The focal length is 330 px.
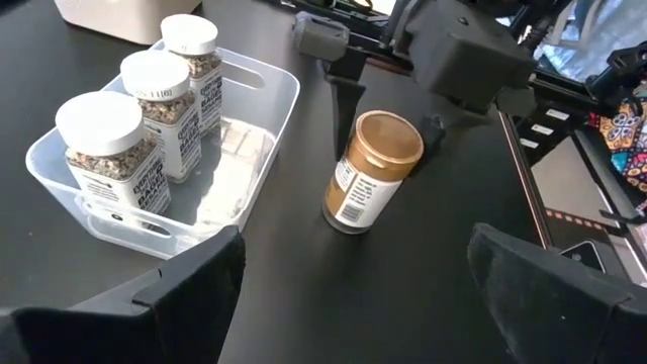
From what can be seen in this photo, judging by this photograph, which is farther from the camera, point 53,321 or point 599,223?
point 599,223

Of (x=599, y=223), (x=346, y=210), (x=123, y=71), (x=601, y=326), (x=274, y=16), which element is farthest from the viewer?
(x=599, y=223)

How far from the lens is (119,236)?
10.03 inches

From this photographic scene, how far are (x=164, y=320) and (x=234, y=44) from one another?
50.6 cm

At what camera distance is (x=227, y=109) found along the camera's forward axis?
0.377m

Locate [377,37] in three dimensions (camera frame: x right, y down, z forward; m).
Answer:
(0.099, -0.286, 0.632)

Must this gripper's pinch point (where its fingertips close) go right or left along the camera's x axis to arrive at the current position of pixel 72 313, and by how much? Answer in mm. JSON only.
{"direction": "left", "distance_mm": 43}

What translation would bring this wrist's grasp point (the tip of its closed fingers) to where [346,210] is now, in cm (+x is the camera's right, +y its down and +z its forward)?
(0.8, 0.5, 19.7)

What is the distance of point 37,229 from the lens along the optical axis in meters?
0.262

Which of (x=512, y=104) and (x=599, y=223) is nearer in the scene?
(x=512, y=104)

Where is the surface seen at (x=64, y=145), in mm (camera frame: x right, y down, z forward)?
(-180, -28, 222)

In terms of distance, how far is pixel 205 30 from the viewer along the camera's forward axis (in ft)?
0.951

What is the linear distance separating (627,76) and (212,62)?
0.778m

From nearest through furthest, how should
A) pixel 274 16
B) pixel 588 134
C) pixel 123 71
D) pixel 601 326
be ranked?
1. pixel 601 326
2. pixel 123 71
3. pixel 274 16
4. pixel 588 134

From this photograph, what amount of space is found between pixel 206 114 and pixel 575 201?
2.297 meters

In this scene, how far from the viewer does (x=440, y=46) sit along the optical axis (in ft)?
0.579

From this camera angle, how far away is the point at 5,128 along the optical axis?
1.013ft

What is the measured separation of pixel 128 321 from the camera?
0.052m

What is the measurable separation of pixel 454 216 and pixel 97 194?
1.173 ft

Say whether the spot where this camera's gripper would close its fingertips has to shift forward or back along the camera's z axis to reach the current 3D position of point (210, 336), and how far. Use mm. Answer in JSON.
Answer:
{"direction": "back", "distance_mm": 29}

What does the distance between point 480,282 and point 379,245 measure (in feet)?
0.802

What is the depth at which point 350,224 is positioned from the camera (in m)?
0.320

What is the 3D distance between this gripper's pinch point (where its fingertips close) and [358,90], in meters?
0.155

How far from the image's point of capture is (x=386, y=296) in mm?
306

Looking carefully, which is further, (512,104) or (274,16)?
(274,16)

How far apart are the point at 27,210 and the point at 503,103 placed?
15.36 inches

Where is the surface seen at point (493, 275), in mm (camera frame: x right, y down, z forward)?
(47, 25, 91)
